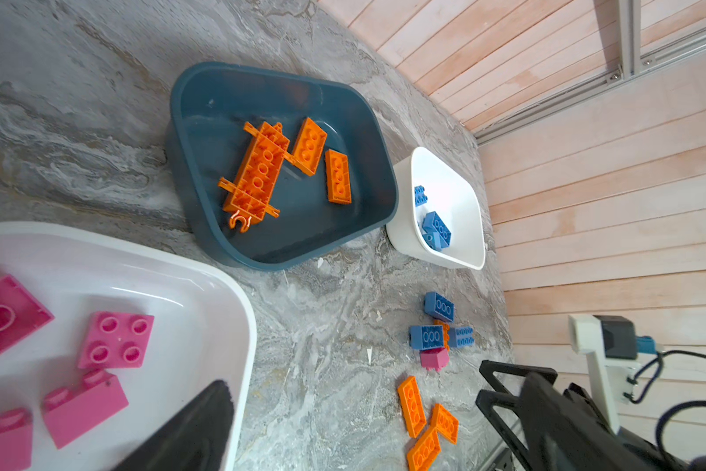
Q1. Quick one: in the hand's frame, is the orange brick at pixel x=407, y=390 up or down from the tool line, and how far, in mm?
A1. Down: 285mm

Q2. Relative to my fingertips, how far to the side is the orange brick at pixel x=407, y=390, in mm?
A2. Right: 50mm

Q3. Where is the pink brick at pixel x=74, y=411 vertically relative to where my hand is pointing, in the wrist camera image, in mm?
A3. Down: 71mm

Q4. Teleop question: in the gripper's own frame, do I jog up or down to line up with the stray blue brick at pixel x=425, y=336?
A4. Down

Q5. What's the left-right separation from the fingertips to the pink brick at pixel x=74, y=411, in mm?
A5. Left: 165mm

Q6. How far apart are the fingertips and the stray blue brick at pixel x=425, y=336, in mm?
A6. 379mm

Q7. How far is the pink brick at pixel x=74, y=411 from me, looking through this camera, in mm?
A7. 163mm

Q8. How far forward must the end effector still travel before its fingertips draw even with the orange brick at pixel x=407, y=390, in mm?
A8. 205mm

